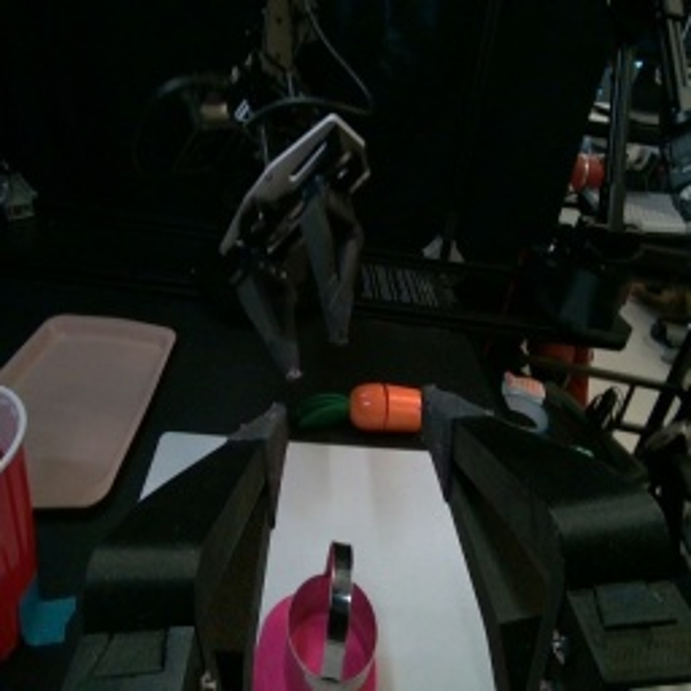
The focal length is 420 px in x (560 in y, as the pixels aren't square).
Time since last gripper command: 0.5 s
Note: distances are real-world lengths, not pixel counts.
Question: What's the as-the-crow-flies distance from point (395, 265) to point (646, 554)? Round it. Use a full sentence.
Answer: A string stretched from point (395, 265) to point (646, 554) would measure 25 inches.

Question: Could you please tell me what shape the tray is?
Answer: The tray is rectangular with rounded corners.

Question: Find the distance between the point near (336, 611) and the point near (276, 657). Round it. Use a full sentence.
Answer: Measured in 3D, the distance from the point near (336, 611) to the point near (276, 657) is 3 inches.

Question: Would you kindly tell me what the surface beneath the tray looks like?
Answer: The tray is resting on a dark, nearly black tabletop.

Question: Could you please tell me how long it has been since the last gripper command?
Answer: It has been 0.5 s since the last gripper command.

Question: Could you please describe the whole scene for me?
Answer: Two dark gripper fingers reach over a dark work surface, with a white board and a shiny metal ring with a handle on something bright pink between them. Beyond them lies a toy-like orange vegetable with a green top, and a pale pink tray and a red cup with a white rim are on the left. Another robot gripper hangs in the background, in front of a dark backdrop.

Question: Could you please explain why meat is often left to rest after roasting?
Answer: Resting helps the meat hold on to its juices when it is sliced.

